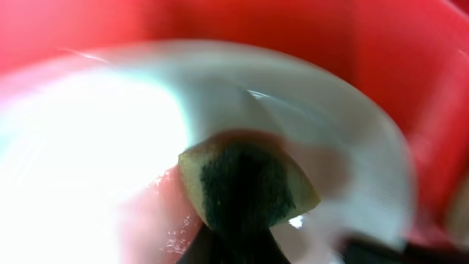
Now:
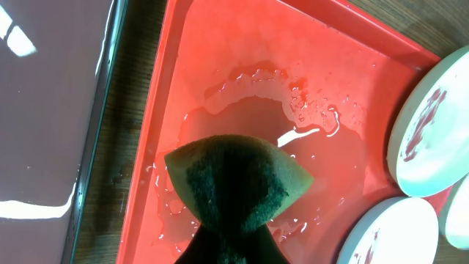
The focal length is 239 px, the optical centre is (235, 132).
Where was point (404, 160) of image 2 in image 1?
out of view
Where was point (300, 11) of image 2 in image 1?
out of view
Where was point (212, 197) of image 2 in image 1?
on the gripper
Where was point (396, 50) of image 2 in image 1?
out of view
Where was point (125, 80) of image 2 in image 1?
out of view
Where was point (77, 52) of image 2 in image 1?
out of view
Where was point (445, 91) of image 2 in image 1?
out of view
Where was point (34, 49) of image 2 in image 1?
out of view
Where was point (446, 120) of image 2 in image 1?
out of view
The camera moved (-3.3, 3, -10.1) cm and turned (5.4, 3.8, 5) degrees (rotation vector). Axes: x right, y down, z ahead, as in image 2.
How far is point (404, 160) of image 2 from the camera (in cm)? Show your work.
Match in image 1: out of view, so can't triangulate
Estimated depth ~ 27.8 cm
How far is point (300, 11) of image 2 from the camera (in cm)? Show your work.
Match in image 1: out of view, so can't triangulate
Estimated depth ~ 17.4 cm
